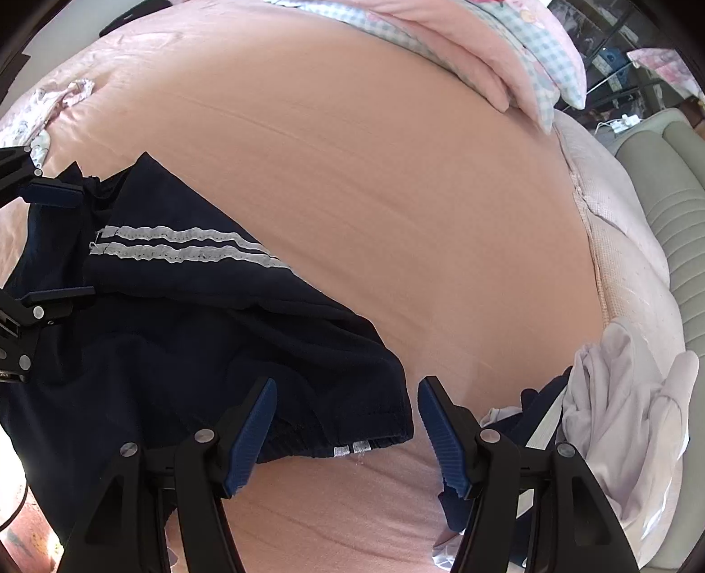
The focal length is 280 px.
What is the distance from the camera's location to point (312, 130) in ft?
0.767

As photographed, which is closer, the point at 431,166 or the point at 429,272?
the point at 429,272

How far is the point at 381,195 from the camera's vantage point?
8.73 inches

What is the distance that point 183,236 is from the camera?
5.54 inches

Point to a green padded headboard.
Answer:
(666,193)

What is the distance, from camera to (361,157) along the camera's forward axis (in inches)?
9.25

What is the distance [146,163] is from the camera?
15.3 cm

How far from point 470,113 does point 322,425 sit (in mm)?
458

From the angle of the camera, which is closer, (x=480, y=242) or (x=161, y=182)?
(x=161, y=182)

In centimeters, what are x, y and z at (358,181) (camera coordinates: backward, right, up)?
(-22.1, 0.5, 8.8)

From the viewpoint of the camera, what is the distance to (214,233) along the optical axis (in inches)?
5.82

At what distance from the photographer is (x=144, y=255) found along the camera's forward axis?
5.01 inches

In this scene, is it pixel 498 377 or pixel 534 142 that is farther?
pixel 534 142

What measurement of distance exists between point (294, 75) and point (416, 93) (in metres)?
0.172

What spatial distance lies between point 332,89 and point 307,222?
20.6cm

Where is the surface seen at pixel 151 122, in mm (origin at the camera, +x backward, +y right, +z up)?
(-195, -207, 176)

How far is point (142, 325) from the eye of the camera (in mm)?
124

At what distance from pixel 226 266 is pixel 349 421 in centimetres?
10.2
